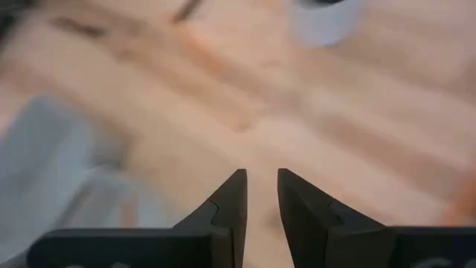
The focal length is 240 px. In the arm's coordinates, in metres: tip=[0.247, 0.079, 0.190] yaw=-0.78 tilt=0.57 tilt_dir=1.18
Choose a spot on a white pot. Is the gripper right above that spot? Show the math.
White pot: pixel (323, 22)
Going straight down, the gripper lands at: (287, 176)
Offset right in the image ~ 0.052 m
Offset up in the image ~ 0.195 m
Image right, in the arm's axes = (cos(yaw), sin(yaw)) = (cos(-0.78), sin(-0.78)) = (0.711, -0.703)
Image up, in the arm's axes = (-sin(yaw), cos(yaw)) = (0.703, 0.711)
Move = offset right * image right + offset up * image up = 0.052 * (0.711, -0.703) + 0.195 * (0.703, 0.711) = (0.174, 0.102) m
New position = tip + move = (0.247, 0.079) + (0.174, 0.102) = (0.421, 0.181) m
Length of the move = sqrt(0.174**2 + 0.102**2) = 0.202 m
Lined up (within 0.02 m)? 0.202 >= 0.02, so no
